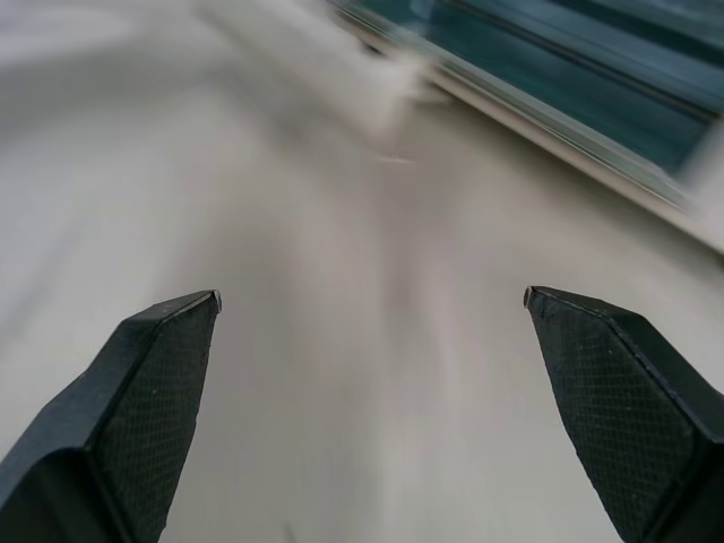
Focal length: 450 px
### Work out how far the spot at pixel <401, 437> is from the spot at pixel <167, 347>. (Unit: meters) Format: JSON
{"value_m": 0.104}

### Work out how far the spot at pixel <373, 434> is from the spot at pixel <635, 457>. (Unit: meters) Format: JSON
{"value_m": 0.100}

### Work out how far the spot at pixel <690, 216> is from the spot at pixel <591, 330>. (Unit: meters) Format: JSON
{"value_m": 0.185}

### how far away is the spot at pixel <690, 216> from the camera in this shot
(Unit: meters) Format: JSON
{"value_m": 0.213}

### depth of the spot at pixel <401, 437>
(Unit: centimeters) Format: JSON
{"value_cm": 15.5}

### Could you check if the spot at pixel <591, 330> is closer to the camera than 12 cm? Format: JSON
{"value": true}

